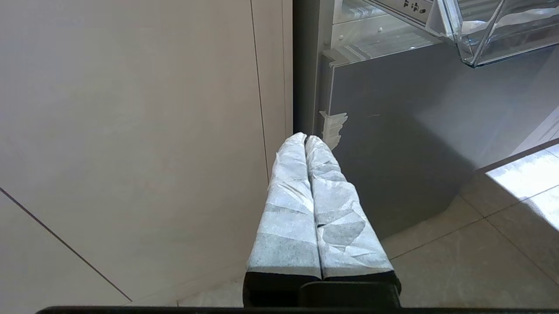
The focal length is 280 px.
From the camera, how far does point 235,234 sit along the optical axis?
2.632 feet

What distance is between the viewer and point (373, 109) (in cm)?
54.3

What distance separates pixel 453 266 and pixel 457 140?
521 millimetres

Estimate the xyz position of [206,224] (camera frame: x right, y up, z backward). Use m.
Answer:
(-0.186, -0.168, -0.719)

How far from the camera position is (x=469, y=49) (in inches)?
12.58

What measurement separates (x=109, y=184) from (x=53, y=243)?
0.189 m

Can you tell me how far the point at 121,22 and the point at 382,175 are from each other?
0.627 m

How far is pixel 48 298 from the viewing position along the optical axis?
0.674 meters

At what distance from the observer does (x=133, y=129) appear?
46.6 centimetres

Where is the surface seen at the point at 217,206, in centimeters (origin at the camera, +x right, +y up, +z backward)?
(-15.2, -11.7, -68.8)

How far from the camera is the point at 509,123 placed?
1051 millimetres

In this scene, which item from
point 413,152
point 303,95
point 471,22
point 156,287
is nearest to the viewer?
point 471,22

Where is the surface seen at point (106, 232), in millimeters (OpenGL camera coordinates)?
(-369, -158, -602)

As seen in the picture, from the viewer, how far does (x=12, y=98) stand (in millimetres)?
372

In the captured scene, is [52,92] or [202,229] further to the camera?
[202,229]

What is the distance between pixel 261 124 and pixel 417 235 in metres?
0.869

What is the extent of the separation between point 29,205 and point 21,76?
248mm

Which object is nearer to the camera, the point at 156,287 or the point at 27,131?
the point at 27,131

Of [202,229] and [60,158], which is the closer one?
[60,158]

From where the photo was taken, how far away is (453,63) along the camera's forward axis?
21.45 inches

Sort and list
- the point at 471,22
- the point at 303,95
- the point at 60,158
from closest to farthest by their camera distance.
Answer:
the point at 471,22 < the point at 60,158 < the point at 303,95

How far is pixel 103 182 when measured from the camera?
0.514 metres

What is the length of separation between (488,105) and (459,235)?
0.608m
